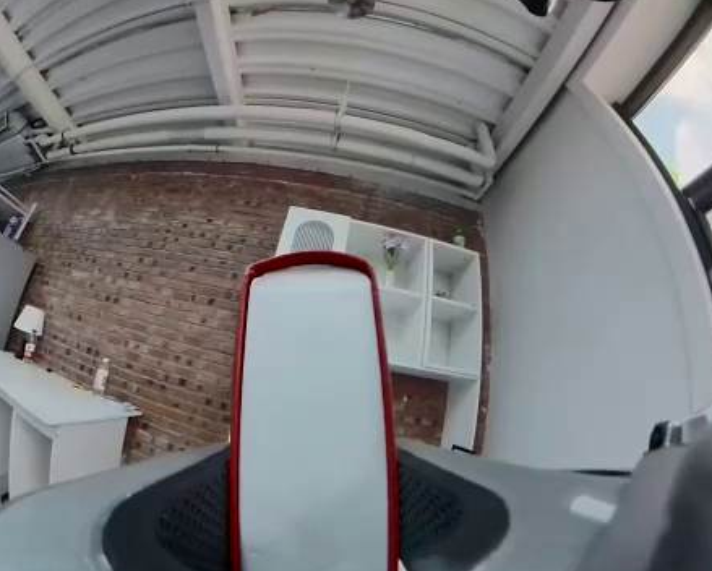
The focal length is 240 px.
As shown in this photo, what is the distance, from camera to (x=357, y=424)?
0.066m

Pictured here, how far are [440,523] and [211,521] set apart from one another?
0.226 ft

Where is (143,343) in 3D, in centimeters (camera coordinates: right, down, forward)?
(-118.5, 29.4, 103.0)

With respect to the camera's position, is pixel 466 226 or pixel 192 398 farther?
pixel 466 226

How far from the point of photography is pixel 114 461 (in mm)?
642

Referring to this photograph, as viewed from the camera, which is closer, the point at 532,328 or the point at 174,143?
the point at 532,328

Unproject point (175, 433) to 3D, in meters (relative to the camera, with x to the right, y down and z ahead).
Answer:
(-0.903, 0.748, 0.888)

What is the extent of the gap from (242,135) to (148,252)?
0.988 m

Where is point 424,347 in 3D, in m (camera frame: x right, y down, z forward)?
(0.294, 0.258, 1.022)

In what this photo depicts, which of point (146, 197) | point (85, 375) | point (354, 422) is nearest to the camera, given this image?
point (354, 422)

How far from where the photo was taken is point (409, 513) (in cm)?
6.0

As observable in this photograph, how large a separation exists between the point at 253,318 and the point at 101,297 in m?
1.852

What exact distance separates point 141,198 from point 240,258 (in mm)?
1043

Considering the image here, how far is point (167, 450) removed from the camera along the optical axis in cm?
84.1

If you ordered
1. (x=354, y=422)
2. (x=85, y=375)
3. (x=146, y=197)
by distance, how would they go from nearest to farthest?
(x=354, y=422) → (x=85, y=375) → (x=146, y=197)

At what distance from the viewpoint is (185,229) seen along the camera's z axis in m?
1.359

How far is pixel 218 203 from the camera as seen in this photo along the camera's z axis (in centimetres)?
148.2

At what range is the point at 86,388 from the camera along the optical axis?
82.8cm

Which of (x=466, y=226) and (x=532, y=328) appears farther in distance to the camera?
(x=466, y=226)

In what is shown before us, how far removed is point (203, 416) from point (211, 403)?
3.26 inches

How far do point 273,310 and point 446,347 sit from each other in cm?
136.2

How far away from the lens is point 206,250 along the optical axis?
4.360ft

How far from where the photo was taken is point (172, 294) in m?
1.179
